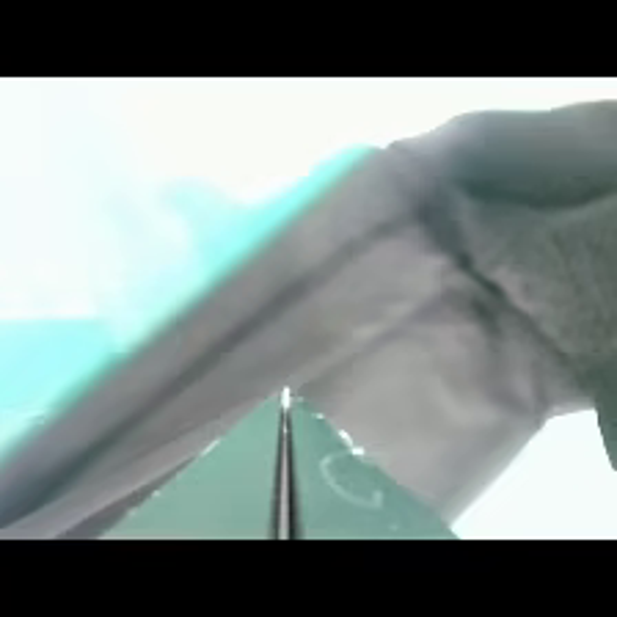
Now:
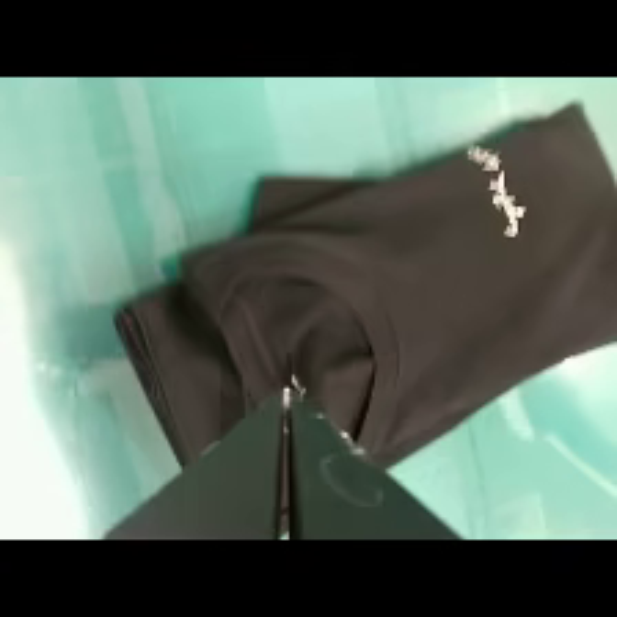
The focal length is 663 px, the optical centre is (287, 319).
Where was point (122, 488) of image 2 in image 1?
out of view
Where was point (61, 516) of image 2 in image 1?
out of view
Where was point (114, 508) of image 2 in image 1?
out of view
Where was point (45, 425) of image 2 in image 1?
out of view
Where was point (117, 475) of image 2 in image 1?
out of view
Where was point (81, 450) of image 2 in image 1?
out of view
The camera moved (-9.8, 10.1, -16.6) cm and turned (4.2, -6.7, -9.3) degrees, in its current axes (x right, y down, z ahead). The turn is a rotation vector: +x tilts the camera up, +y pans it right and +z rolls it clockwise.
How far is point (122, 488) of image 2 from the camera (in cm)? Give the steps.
In image 1: out of view, so can't triangulate
Depth by eye ≈ 40.4 cm
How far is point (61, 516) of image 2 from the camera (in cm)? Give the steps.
In image 1: out of view, so can't triangulate
Depth by eye ≈ 39.2 cm
